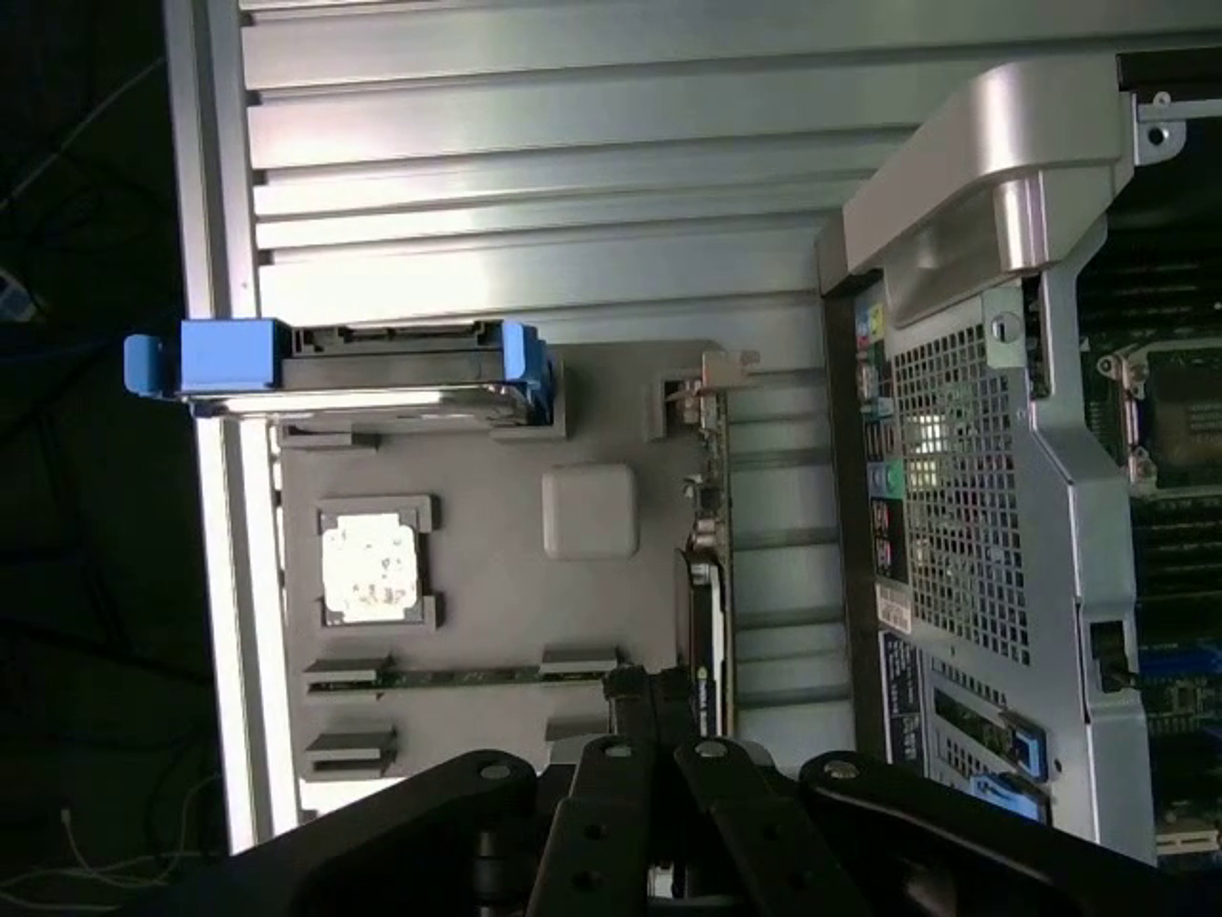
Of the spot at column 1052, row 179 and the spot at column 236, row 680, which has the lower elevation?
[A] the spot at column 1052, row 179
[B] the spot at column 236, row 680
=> B
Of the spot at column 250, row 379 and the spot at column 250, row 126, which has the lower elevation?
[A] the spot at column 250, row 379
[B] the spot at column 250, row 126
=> B
